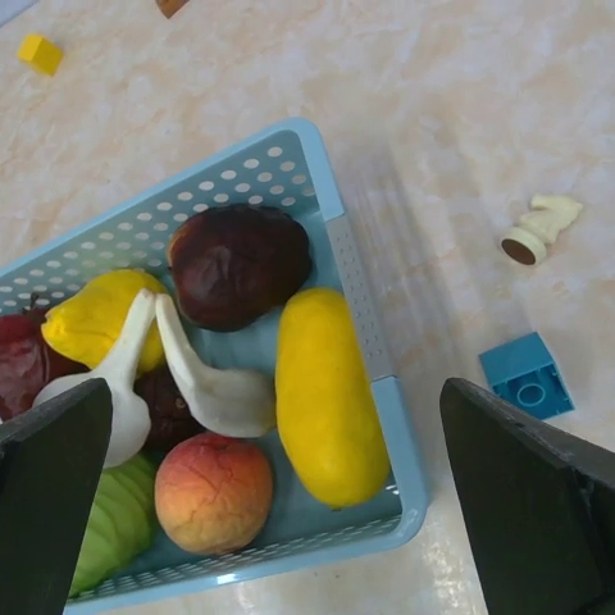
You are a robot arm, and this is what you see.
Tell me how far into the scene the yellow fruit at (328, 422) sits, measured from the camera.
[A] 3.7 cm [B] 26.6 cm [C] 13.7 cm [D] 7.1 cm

B

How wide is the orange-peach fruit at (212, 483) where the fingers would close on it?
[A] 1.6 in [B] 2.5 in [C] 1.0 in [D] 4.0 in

B

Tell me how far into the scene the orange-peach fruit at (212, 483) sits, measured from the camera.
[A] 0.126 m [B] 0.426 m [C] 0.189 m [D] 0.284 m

D

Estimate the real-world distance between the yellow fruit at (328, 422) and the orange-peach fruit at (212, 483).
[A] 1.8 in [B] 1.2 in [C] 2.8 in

C

